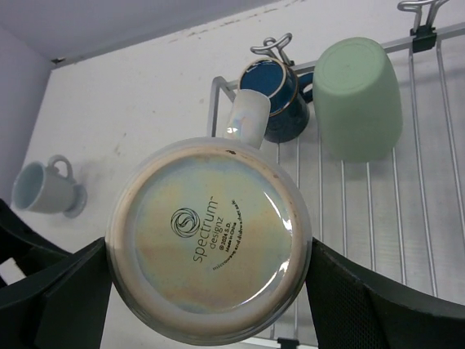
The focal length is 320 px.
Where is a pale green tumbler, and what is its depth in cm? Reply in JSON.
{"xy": [355, 82], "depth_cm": 24.0}
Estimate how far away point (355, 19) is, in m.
0.42
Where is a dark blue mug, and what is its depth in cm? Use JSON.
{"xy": [266, 77], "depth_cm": 31.2}
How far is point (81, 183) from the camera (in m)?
0.61
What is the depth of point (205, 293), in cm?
13.0
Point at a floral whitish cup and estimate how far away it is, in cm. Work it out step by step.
Pixel: (208, 234)
Opposite edges: (174, 144), (243, 338)
Size in the image = sqrt((243 - 174)^2 + (338 - 144)^2) = 206 px
True size: about 8.2 cm
Distance from the camera = focal length * true size / size in the image = 320 * 8.2 / 206 = 12.7 cm
